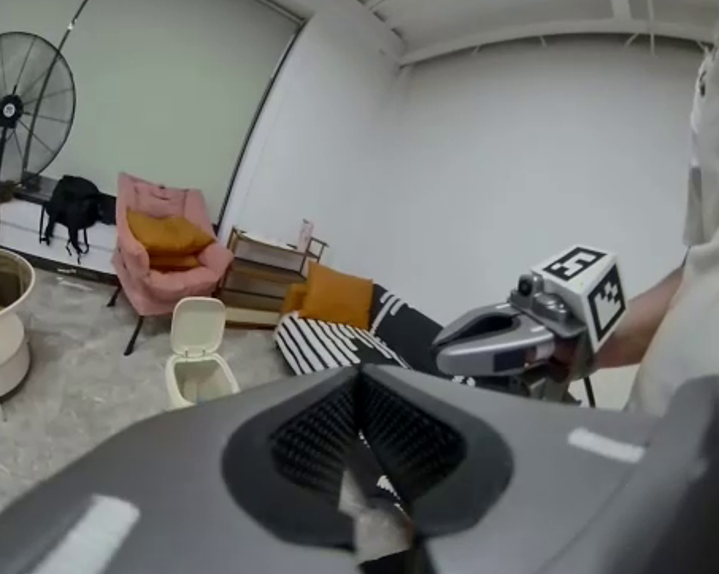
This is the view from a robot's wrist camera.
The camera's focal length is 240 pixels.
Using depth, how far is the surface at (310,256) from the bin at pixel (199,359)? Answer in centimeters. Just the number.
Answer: 127.5
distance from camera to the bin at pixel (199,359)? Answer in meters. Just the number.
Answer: 0.787
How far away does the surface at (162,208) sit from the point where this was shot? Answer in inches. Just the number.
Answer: 49.9
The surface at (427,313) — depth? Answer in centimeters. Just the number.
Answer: 156.5
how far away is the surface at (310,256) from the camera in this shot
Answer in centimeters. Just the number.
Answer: 192.8
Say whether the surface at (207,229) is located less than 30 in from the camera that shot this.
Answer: no
